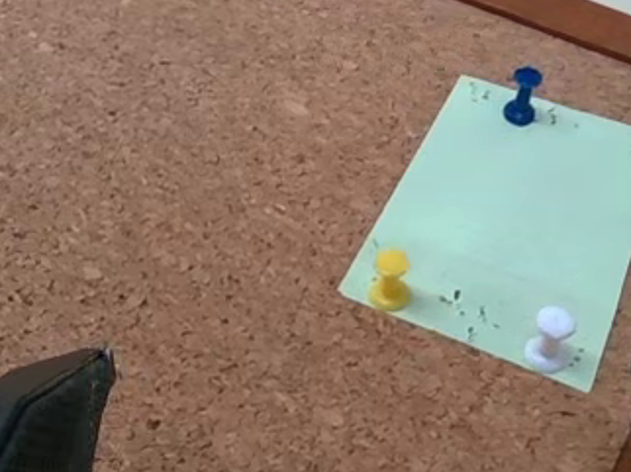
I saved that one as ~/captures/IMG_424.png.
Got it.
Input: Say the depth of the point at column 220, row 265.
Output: 6.1 in.
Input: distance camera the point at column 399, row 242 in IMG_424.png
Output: 6.3 in.
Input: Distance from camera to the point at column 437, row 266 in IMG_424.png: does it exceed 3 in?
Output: Yes.
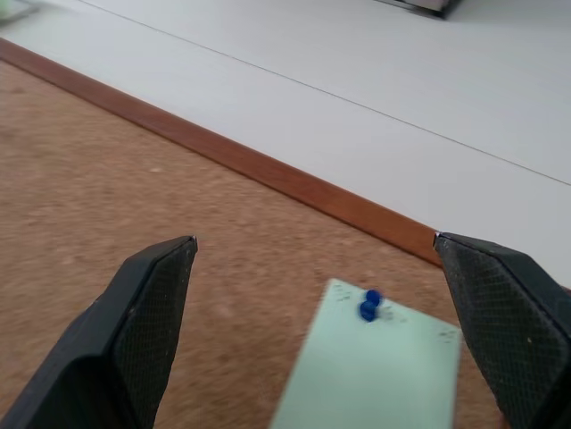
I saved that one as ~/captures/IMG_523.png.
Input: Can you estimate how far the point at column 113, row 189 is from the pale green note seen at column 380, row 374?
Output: 5.5 in.
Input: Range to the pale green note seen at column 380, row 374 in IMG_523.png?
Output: 4.6 in.
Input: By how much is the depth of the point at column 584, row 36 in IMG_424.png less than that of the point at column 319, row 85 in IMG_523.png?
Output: 1.9 in.
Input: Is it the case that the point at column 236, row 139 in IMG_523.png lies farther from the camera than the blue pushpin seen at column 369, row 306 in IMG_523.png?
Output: Yes.
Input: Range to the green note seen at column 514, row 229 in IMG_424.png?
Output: 6.5 in.
